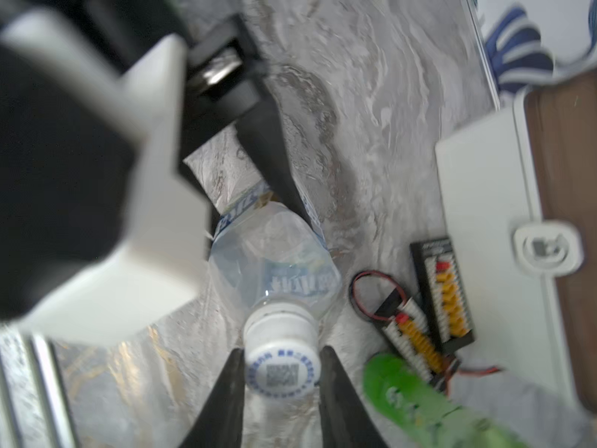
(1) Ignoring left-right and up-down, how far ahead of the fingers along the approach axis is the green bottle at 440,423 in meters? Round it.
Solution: approx. 0.07 meters
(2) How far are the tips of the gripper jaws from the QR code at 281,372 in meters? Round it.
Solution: approx. 0.01 meters
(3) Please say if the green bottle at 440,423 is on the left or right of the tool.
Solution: right
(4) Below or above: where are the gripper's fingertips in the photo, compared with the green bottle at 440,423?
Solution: above
